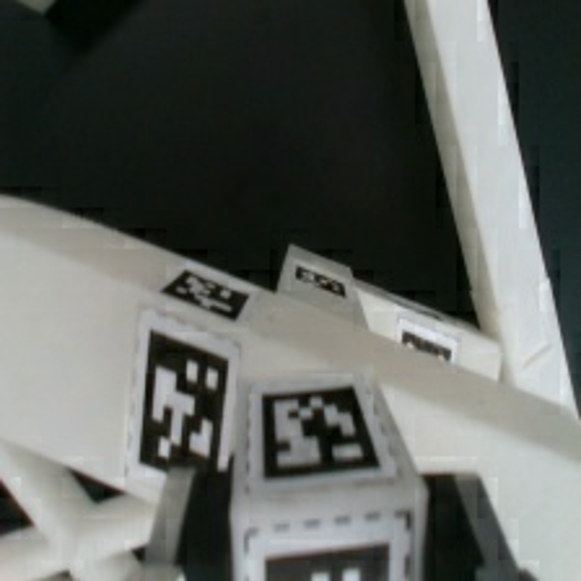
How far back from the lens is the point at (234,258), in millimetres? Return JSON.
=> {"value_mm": 202}
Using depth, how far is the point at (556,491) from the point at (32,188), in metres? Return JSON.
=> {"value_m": 0.224}
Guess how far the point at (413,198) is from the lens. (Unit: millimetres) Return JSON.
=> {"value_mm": 198}
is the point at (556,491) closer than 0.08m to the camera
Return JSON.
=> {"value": false}
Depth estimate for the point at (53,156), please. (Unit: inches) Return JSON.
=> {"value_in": 7.7}
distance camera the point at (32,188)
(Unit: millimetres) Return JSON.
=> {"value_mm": 199}
